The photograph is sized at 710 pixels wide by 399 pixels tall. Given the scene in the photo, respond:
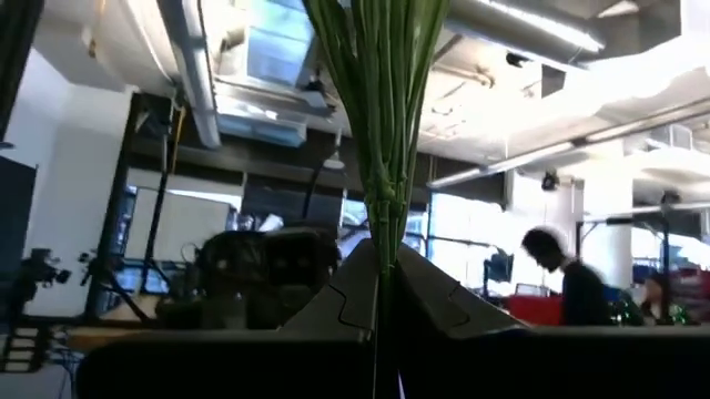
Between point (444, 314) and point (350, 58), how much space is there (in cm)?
6.4

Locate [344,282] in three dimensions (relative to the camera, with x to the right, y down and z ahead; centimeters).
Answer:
(-0.2, 1.8, 7.6)

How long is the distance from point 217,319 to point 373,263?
0.594 ft

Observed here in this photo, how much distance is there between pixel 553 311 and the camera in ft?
8.782

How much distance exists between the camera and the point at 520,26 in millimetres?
2053

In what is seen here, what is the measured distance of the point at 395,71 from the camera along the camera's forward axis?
0.295 ft

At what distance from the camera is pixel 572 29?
2.083 m

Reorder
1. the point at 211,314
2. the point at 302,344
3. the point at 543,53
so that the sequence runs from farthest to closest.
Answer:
the point at 543,53 > the point at 211,314 > the point at 302,344

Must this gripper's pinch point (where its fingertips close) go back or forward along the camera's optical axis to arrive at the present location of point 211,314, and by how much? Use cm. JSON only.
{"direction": "forward", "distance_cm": 12.4}

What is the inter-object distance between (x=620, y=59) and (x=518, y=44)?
611mm

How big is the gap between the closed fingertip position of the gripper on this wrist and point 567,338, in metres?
0.075

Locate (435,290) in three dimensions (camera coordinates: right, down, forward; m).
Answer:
(0.017, 0.019, 0.072)

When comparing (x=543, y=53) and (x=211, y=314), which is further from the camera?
(x=543, y=53)

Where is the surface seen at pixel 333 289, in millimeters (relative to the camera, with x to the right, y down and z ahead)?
(-4, 19, 72)

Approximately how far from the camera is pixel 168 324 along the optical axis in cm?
24.4

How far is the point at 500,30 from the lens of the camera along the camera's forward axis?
207.2 cm

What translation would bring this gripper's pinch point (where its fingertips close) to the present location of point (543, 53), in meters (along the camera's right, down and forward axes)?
(1.167, -0.899, 2.108)

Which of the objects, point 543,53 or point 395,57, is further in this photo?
point 543,53

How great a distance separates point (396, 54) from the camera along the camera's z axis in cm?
8.9

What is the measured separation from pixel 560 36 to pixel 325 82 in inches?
77.70

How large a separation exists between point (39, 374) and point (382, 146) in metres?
1.913

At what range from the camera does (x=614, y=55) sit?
2.152 meters

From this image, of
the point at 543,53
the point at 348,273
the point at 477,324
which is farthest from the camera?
the point at 543,53

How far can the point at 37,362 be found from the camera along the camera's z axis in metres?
1.397

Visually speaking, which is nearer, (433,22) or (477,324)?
(477,324)
